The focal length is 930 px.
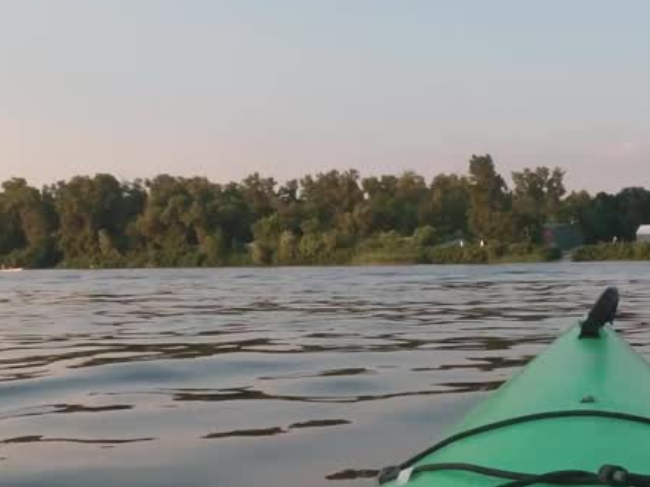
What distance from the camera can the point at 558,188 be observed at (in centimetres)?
6988

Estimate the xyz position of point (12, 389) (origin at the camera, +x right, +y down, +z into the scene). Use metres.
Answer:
(-2.11, 1.06, 7.22)

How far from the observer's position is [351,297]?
776 inches

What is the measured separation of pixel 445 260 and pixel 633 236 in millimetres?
19300

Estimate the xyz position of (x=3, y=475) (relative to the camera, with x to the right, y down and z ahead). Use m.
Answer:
(-1.34, 1.02, 4.40)

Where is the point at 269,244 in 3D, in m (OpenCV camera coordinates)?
(-3.32, 0.18, 65.24)

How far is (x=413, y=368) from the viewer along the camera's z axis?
741cm

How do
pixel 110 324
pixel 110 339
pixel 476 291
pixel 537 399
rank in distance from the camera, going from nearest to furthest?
pixel 537 399 < pixel 110 339 < pixel 110 324 < pixel 476 291

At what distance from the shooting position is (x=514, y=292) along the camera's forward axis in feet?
65.5

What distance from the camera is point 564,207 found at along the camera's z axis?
67.2 metres

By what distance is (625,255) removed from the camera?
2218 inches

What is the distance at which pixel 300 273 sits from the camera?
41138 mm

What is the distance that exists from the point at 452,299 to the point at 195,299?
5366 millimetres

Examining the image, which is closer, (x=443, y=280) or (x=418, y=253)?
(x=443, y=280)

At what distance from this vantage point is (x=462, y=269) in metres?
42.4

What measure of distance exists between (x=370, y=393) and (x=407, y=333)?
4.56 m

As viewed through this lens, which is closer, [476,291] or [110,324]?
[110,324]

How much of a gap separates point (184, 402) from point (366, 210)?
6282 centimetres

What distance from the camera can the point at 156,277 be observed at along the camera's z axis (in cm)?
3761

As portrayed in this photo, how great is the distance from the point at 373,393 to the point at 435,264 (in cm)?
4724

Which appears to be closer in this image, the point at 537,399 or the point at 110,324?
the point at 537,399

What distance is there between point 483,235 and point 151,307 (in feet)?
157

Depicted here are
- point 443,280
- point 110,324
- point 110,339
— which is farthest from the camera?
point 443,280
